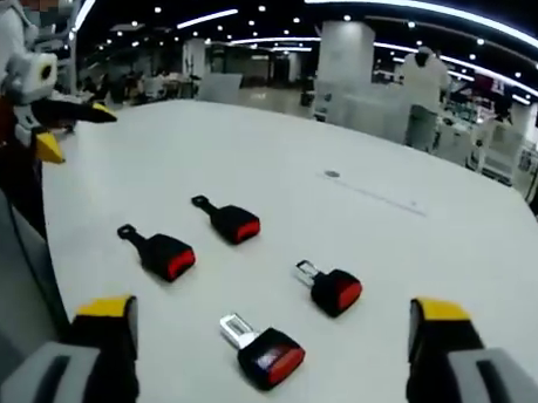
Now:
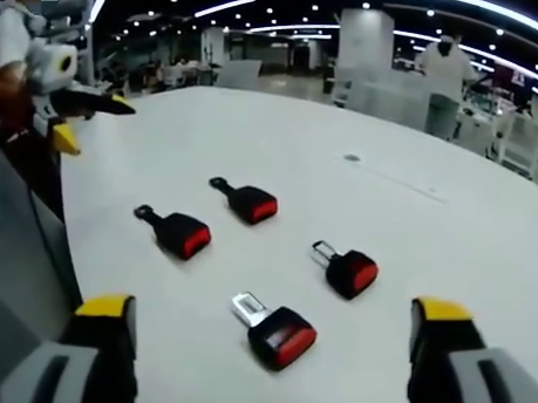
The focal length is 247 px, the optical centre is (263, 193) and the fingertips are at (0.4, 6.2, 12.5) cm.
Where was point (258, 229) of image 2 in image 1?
[241, 249]
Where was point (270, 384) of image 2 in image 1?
out of view
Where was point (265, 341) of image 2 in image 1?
[255, 362]
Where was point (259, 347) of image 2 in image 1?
[249, 368]
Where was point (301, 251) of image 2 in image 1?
[285, 271]
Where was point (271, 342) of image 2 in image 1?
[261, 363]
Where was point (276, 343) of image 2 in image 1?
[266, 364]
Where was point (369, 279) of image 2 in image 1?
[354, 297]
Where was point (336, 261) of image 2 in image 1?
[321, 280]
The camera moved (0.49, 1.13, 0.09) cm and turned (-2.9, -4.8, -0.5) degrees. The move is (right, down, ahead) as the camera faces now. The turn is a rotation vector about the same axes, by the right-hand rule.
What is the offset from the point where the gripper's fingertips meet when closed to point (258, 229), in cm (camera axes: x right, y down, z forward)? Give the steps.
In image 1: (241, 249)
Lens distortion: small
Without the rotation = (241, 249) rotated by (2.9, 4.8, 0.5) degrees = (261, 236)
Parallax in y = 236 - 229 = 7 px, too small to triangulate
Depth by eye: about 34.9 cm
Right of the camera = (x - centre x) * depth / focal length = (258 - 263) * 34.9 / 247 = -0.7 cm
Down from the camera = (y - centre y) * depth / focal length = (229 - 193) * 34.9 / 247 = 5.1 cm
Offset = (right, down, depth) - fingertips = (-0.7, 5.1, 34.9) - (0.4, 6.2, 12.5) = (-1.1, -1.1, 22.4) cm
Between the fingers? no
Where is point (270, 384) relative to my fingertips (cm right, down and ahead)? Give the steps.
In image 1: out of view, so can't triangulate
Depth by eye: about 16.4 cm
Right of the camera: about 0.6 cm
Down from the camera: about 16.4 cm
Offset = (right, down, depth) - fingertips = (0.6, 16.4, 16.4) - (0.4, 6.2, 12.5) = (0.2, 10.2, 3.9) cm
Between the fingers? no
